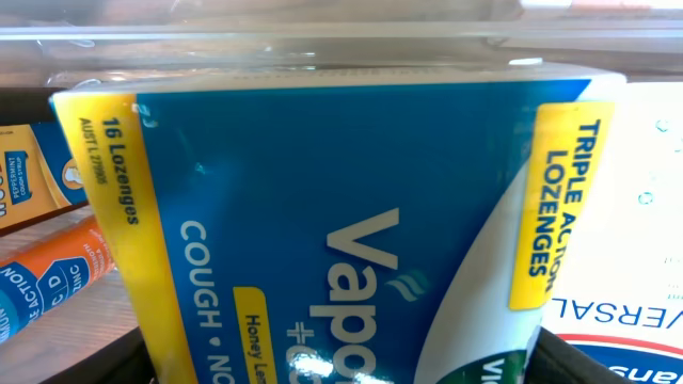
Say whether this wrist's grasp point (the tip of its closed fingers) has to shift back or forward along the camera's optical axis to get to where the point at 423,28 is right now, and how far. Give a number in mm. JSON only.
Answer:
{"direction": "forward", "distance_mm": 41}

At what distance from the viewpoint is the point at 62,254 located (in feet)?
0.459

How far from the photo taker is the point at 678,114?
129 millimetres

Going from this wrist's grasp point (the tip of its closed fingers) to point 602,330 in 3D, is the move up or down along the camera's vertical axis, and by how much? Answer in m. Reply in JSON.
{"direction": "down", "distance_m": 0.028}

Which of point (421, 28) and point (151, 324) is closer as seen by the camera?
point (151, 324)

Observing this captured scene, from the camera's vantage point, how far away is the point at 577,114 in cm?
4.7

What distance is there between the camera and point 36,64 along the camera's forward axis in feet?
0.531

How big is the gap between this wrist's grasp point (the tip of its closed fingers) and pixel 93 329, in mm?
189

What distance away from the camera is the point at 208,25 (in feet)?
0.480

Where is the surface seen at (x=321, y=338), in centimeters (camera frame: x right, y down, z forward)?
(-0.3, 2.7, 6.2)

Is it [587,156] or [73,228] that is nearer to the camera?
[587,156]

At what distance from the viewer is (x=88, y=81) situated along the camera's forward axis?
6.31 inches

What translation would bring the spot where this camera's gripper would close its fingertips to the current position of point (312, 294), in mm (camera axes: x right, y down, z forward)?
(-4, -17, -36)

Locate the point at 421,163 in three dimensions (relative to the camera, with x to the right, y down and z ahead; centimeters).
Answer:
(1.2, -0.4, 5.1)

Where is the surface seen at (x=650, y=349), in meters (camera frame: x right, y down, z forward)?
(0.139, 0.071, 0.153)

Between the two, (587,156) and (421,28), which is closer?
(587,156)

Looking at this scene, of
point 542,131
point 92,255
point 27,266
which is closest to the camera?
point 542,131

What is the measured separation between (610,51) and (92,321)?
290 millimetres

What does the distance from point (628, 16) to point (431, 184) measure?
13.3cm

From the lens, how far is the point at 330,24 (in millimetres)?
140

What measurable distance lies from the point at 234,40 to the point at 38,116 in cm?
7.9

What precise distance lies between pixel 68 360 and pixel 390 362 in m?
0.245

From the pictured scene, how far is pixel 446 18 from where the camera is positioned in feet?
0.439

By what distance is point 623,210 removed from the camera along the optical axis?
0.141 meters

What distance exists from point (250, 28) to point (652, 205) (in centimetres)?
18.0

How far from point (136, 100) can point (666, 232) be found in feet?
0.624

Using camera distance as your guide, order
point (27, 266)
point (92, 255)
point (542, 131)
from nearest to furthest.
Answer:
point (542, 131)
point (27, 266)
point (92, 255)
